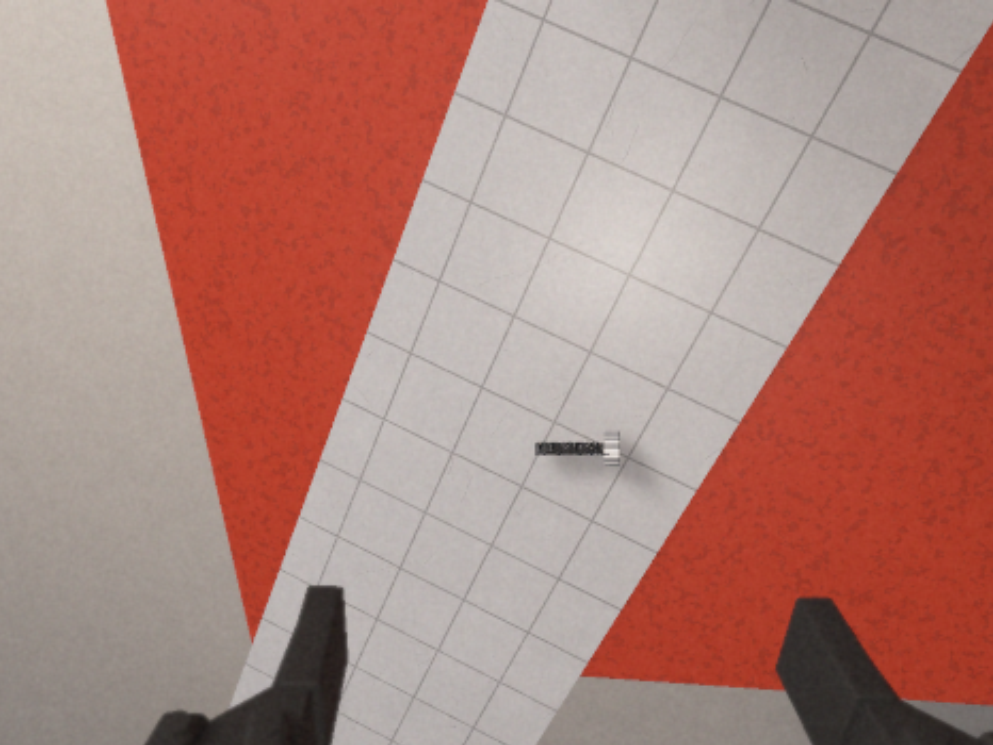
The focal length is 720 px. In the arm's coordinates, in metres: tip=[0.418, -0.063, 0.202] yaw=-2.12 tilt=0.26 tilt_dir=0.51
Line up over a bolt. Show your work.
Bolt: at (584, 448)
Where the gripper would land: (612, 349)
Gap right in the image ≈ -0.009 m
Gap up in the image ≈ -0.054 m
Image right, in the arm's axes = (cos(yaw), sin(yaw)) = (cos(-2.12), sin(-2.12)) = (-0.522, -0.853)
Image up, in the arm's axes = (-sin(yaw), cos(yaw)) = (0.853, -0.522)
Move = gap right * image right + gap up * image up = -0.009 * (-0.522, -0.853) + (-0.054) * (0.853, -0.522) = (-0.041, 0.036) m
Target = tip + move = (0.418, -0.063) + (-0.041, 0.036) = (0.377, -0.027) m
Length of the move = sqrt((-0.041)^2 + 0.036^2) = 0.055 m
Lined up already (within 0.02 m)? 0.055 >= 0.02, so no
